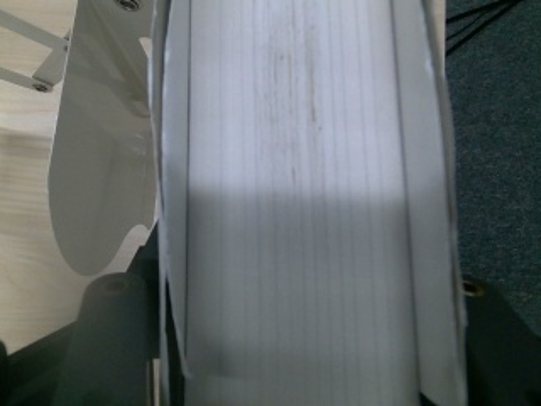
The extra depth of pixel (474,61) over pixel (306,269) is 96.3 cm.
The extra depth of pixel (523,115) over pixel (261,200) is 94.9 cm.
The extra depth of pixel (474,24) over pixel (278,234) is 97.5 cm.
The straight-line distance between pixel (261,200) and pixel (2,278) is 25.8 cm.
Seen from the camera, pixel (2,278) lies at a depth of 24.0 cm.
